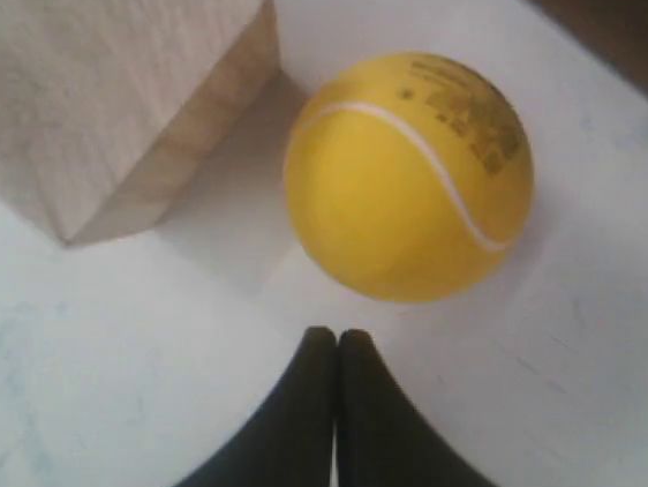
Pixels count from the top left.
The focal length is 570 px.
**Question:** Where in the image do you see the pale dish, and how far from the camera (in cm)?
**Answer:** no pale dish in this image

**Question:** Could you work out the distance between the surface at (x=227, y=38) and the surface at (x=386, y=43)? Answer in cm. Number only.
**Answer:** 7.7

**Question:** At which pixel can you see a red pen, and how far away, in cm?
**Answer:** red pen not found

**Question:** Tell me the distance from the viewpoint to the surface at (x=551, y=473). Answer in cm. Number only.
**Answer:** 17.7

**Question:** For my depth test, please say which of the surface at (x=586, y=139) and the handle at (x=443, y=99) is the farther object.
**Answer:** not in frame

